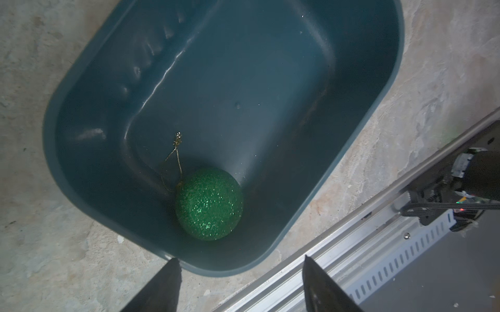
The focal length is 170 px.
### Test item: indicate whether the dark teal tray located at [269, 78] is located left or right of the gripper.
Right, I think.

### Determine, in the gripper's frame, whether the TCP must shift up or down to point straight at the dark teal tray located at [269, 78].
Go up.

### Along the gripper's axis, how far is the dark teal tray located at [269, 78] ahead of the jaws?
Close to 13.4 centimeters.

